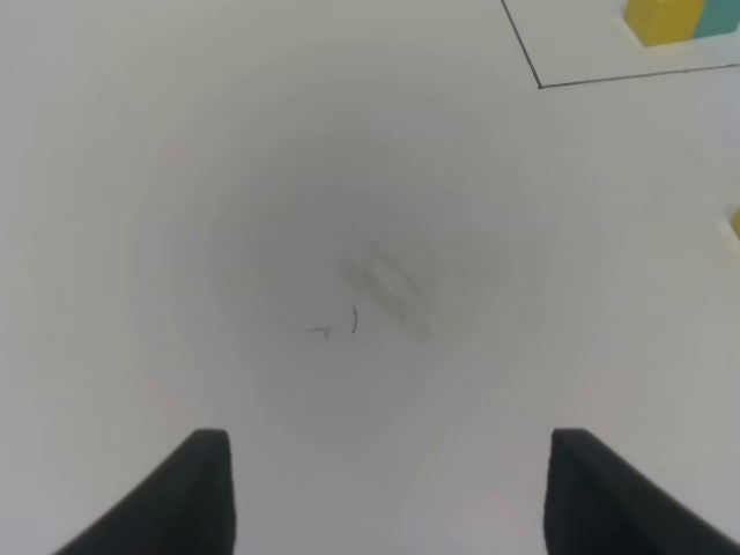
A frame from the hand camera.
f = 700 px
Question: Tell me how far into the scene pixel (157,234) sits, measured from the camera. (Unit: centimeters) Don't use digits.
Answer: Forty centimetres

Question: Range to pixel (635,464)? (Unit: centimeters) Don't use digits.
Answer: Thirty-two centimetres

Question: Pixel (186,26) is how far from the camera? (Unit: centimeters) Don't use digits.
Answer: Fifty centimetres

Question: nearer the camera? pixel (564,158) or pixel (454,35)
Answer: Pixel (564,158)

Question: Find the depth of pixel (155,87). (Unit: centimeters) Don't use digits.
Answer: Forty-seven centimetres

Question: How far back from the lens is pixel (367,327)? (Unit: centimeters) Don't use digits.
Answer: Thirty-six centimetres

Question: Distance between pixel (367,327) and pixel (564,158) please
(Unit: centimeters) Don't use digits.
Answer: Sixteen centimetres

